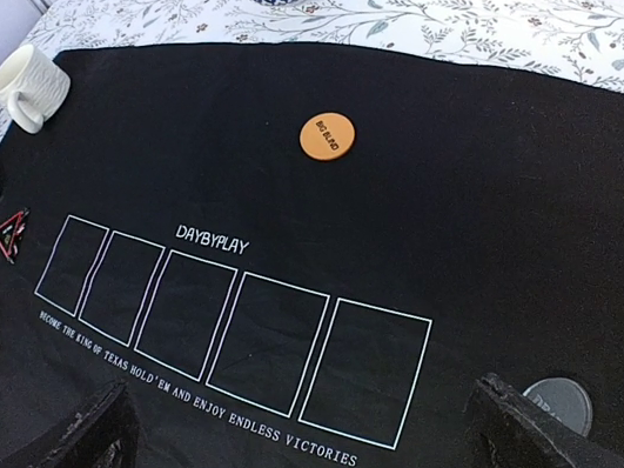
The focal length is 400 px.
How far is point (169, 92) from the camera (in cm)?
43.2
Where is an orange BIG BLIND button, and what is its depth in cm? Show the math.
Pixel: (326, 138)
Opposite edges: (300, 136), (354, 136)
Size in pixels = 354 - 300 = 54 px
Physical size ≈ 4.8 cm
Depth = focal length · physical size / size in pixels = 400 · 4.8 / 54 = 35.6 cm
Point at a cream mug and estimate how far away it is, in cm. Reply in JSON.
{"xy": [28, 85], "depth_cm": 43.3}
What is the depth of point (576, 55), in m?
0.324
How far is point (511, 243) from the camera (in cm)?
26.9
